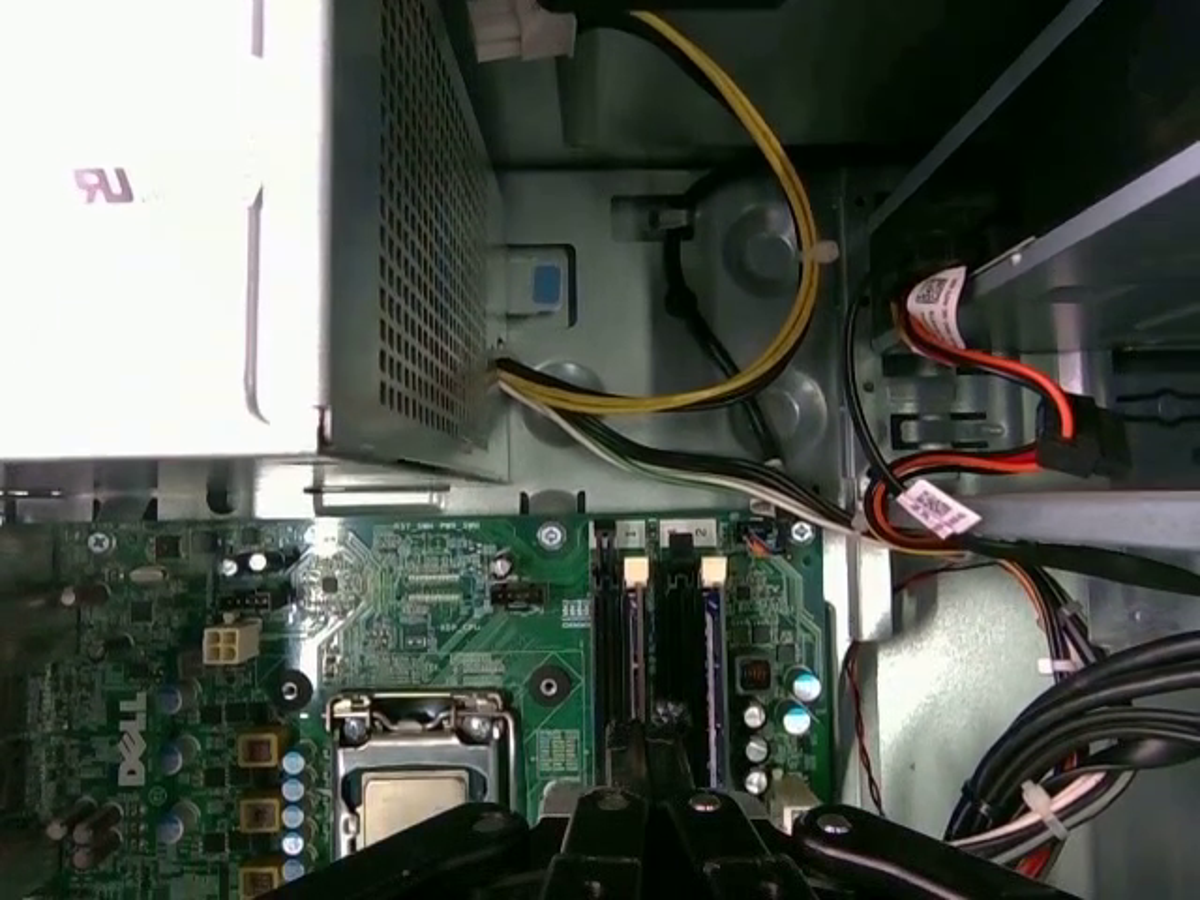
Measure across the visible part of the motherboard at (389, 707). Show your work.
Actual span ≈ 23.4 cm
Edge pixels: (23, 713), (825, 700)
Span in the image = sqrt((825 - 23)^2 + (713 - 700)^2) = 802 px
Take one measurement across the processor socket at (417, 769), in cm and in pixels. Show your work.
Actual span ≈ 5.1 cm
Edge pixels: (334, 776), (514, 762)
Span in the image = sqrt((514 - 334)^2 + (776 - 762)^2) = 181 px
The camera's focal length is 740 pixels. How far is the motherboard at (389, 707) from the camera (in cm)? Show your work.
Depth = focal length * actual span / span in the image = 740 * 23.4 / 802 = 21.6 cm
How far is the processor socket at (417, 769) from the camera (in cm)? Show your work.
Depth = focal length * actual span / span in the image = 740 * 5.1 / 181 = 20.9 cm
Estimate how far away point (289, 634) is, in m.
0.217
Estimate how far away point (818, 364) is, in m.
0.231
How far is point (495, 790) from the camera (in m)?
0.209
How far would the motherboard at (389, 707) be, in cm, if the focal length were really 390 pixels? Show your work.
Depth = focal length * actual span / span in the image = 390 * 23.4 / 802 = 11.4 cm
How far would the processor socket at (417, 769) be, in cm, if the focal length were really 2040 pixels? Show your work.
Depth = focal length * actual span / span in the image = 2040 * 5.1 / 181 = 57.5 cm
